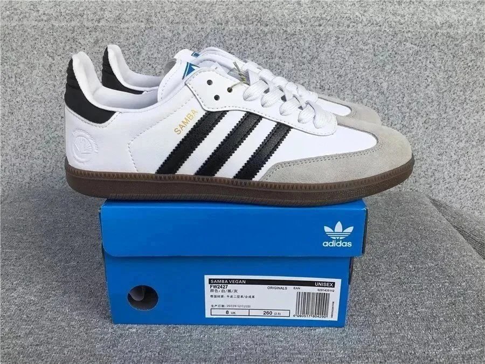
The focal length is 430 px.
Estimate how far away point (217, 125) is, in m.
0.297
